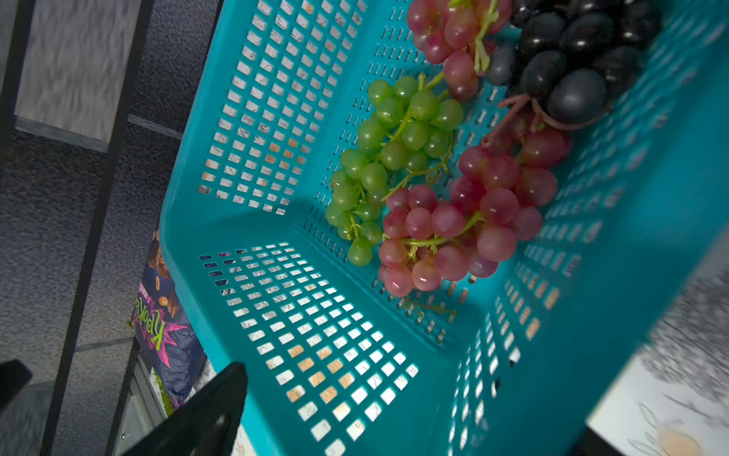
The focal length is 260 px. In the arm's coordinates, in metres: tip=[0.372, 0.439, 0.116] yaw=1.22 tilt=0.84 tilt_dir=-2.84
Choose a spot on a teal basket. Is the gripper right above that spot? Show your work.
Teal basket: pixel (373, 379)
Going straight down, the gripper lands at: (447, 332)
Offset right in the image ≈ -0.028 m
Offset up in the image ≈ -0.019 m
Image right, in the arm's axes = (cos(yaw), sin(yaw)) = (cos(1.22), sin(1.22)) = (0.344, 0.939)
Image up, in the arm's axes = (-sin(yaw), cos(yaw)) = (-0.939, 0.344)
Move = offset right · image right + offset up · image up = -0.028 · (0.344, 0.939) + (-0.019) · (-0.939, 0.344) = (0.008, -0.033) m
New position = tip + move = (0.372, 0.439) + (0.008, -0.033) = (0.380, 0.406) m
Length of the move = √(0.008² + (-0.033)²) = 0.034 m
Lined up (within 0.02 m)? 0.034 ≥ 0.02, so no
